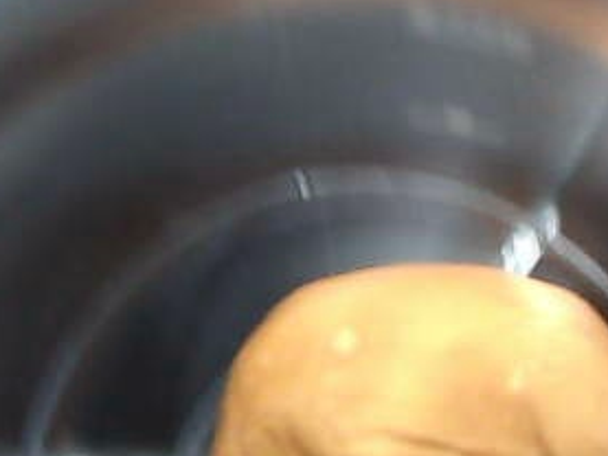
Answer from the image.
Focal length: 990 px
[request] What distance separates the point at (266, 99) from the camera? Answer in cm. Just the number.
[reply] 13.2
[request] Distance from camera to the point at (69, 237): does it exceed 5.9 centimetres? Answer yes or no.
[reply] Yes.
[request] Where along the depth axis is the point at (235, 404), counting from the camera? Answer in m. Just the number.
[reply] 0.094
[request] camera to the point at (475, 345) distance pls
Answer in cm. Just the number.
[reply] 8.9
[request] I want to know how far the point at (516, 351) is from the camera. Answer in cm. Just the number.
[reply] 8.9
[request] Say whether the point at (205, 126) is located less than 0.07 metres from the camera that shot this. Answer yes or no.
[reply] No.
